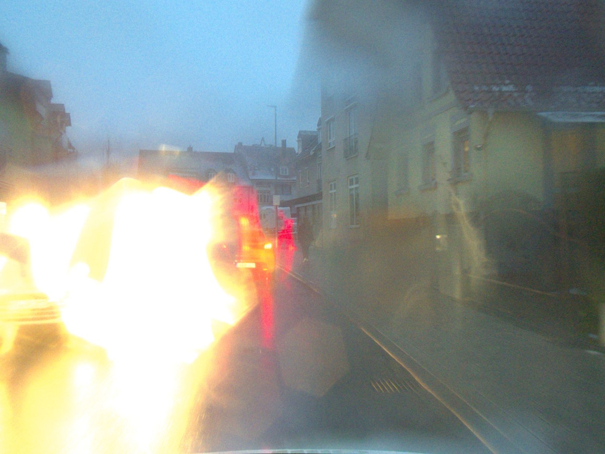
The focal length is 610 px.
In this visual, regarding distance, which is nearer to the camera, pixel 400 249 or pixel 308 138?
pixel 400 249

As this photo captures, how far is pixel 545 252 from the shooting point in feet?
46.8

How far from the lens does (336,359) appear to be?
7.18 m

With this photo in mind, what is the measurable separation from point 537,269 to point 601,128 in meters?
3.62

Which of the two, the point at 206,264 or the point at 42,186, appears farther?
the point at 42,186

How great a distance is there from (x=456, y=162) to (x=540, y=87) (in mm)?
2704

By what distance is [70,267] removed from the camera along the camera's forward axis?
847cm

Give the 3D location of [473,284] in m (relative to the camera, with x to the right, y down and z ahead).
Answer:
(3.20, 1.03, 11.53)

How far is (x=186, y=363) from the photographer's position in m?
7.13

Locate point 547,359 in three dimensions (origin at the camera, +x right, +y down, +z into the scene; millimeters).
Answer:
(2627, 1354, 6612)

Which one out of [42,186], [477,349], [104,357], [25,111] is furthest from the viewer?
[42,186]

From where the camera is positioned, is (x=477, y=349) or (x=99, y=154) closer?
(x=477, y=349)

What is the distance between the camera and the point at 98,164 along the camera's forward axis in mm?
46563

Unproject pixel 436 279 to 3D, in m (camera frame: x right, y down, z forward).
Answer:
(2.97, 1.12, 13.61)

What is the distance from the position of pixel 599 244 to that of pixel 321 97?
95.0 feet

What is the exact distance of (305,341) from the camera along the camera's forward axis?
813 centimetres

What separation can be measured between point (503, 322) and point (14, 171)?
88.1 feet

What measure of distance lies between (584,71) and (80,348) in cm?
1324

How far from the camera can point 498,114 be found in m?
14.1

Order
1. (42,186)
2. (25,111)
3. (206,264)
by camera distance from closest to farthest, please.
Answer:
(206,264) → (25,111) → (42,186)

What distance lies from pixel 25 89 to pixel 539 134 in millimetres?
28768

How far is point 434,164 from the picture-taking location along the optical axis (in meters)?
18.3

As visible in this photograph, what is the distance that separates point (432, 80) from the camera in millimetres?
17586
